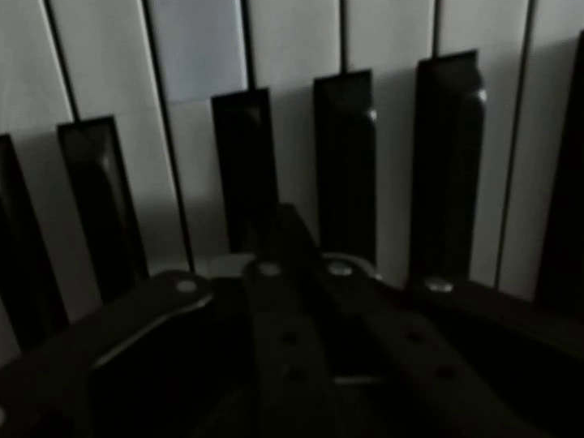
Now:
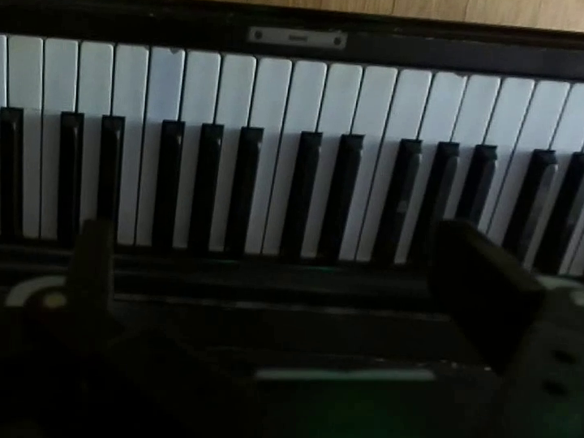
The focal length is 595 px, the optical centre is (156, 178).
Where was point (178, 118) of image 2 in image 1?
[248, 82]
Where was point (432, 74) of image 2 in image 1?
out of view
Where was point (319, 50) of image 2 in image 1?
out of view
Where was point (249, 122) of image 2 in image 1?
[436, 45]
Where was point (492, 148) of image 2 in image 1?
out of view
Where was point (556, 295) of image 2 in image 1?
on the gripper
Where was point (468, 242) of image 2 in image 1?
on the gripper
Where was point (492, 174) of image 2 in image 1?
out of view
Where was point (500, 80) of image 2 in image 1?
out of view
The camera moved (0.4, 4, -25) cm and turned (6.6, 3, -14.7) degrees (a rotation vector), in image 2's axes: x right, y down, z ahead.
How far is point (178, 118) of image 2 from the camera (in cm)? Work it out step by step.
Match in image 1: (248, 82)
Lens distortion: small
Corrected for the turn = (248, 82) rotated by (-6.6, -3, 14.7) degrees = (228, 173)
Parallax in y = 173 - 118 = 55 px
Pixels from centre = 173 - 178 = -5 px
Depth = (focal length * move down - pixels from centre * move ahead) / parallax = (595 * 4 - (-5) * (-25)) / 55 = (2380 - 125) / 55 = 2255 / 55 = 41.0 cm
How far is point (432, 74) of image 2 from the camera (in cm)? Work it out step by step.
Match in image 1: out of view, so can't triangulate
Estimated depth ~ 39.8 cm
